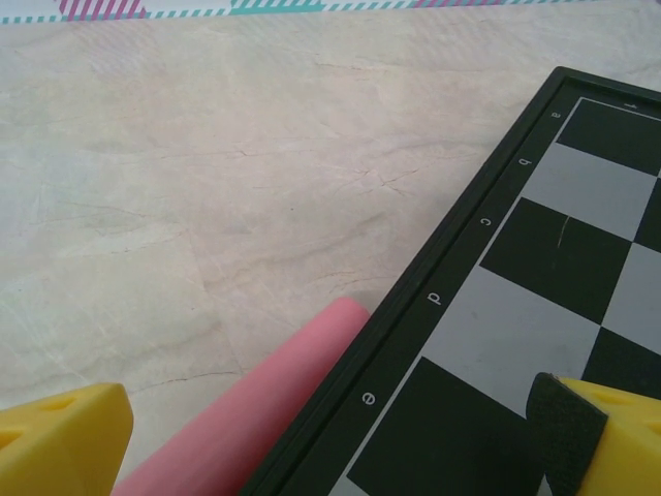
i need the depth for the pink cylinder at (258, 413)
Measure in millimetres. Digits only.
124
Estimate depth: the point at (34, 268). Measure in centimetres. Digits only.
20.0
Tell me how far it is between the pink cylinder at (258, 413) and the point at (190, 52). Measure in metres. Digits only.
0.304
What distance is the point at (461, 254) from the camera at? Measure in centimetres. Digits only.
14.3
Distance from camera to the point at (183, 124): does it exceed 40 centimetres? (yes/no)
no
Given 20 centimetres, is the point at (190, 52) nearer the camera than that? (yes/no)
no
